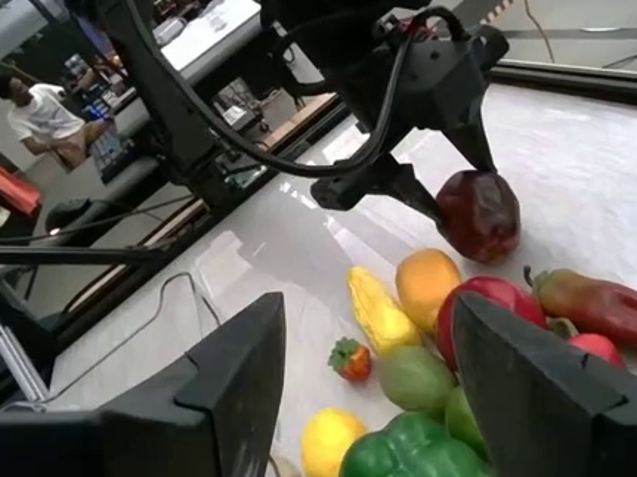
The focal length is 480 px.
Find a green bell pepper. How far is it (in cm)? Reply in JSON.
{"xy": [414, 460], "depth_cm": 23.8}
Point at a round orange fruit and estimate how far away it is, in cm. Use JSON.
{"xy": [427, 282], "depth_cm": 37.2}
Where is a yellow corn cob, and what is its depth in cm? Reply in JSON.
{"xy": [379, 312], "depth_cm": 38.7}
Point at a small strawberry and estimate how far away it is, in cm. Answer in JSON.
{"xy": [351, 358], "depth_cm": 38.6}
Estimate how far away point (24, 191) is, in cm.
433.4
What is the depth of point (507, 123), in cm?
54.3
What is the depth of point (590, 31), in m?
2.451
